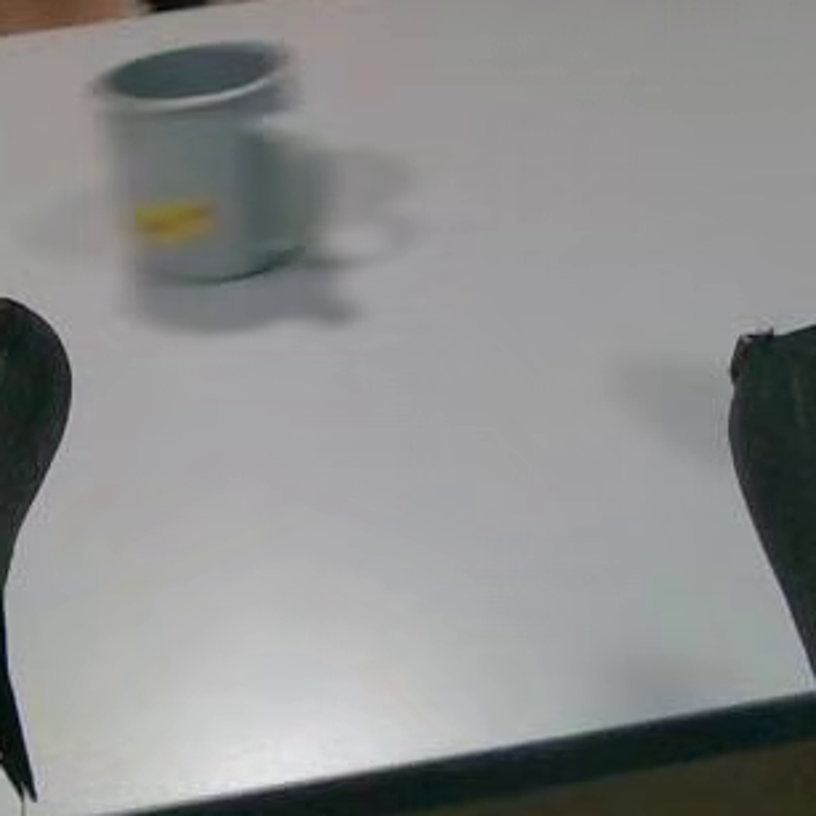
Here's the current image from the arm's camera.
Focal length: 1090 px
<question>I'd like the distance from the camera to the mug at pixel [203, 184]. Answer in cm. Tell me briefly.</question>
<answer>The mug at pixel [203, 184] sits 41.3 centimetres from the camera.</answer>
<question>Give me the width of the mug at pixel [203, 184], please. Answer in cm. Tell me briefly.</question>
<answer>Width-wise, the mug at pixel [203, 184] comes in at 6.2 centimetres.</answer>
